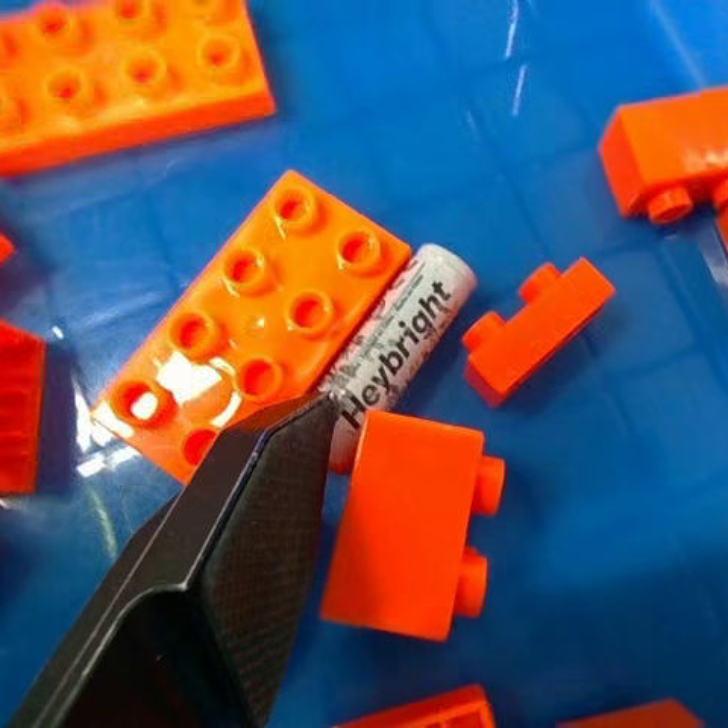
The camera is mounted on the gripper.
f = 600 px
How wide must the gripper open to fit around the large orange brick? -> Roughly 2.8 centimeters
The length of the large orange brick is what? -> Roughly 5.7 centimeters
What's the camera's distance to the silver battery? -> Roughly 10.7 centimeters
